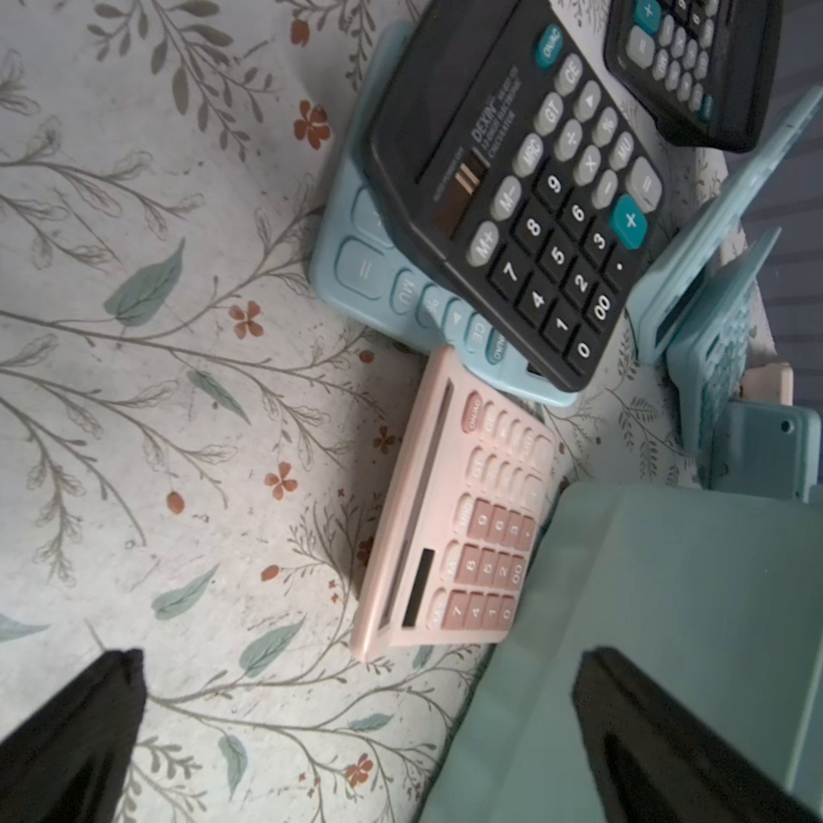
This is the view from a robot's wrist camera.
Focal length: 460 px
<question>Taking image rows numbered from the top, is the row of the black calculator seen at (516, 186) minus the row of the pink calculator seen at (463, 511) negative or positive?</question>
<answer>negative</answer>
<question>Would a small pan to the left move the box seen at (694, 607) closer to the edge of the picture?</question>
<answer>yes</answer>
